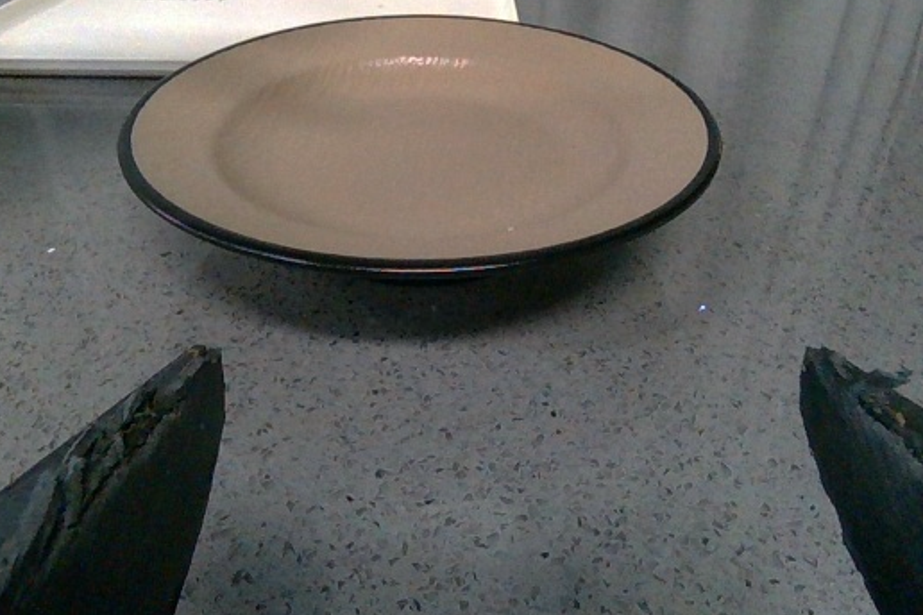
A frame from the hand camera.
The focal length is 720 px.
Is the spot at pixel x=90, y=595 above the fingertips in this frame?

no

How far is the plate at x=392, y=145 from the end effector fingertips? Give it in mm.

227

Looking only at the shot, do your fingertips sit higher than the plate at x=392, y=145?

no

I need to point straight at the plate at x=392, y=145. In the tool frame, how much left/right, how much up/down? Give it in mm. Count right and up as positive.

[-29, -66]

